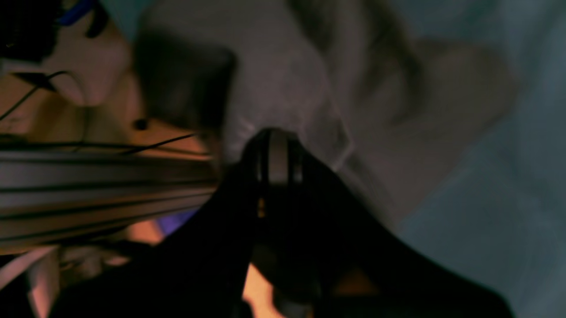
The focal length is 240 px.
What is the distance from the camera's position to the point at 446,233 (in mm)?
156

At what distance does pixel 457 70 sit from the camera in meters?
0.160

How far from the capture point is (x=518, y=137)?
14.5 cm

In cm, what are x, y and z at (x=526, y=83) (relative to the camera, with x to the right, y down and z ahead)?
(14.9, -4.7, 14.6)

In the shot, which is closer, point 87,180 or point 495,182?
point 495,182

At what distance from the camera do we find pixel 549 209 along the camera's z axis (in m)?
0.138

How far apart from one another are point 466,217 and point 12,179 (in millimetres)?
314

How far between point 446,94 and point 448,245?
0.100 metres

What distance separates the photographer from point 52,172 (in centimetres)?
19.7

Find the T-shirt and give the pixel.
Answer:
(310,74)

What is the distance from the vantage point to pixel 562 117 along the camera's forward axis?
139 millimetres

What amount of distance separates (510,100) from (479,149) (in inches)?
1.37

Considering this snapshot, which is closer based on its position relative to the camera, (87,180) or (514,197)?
(514,197)

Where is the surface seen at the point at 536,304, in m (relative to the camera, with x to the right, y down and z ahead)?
(0.149, 0.085, 0.139)

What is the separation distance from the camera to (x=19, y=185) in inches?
6.85

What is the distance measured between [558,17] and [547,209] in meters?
0.117

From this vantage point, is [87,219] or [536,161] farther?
[87,219]

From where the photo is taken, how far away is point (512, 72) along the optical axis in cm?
14.9
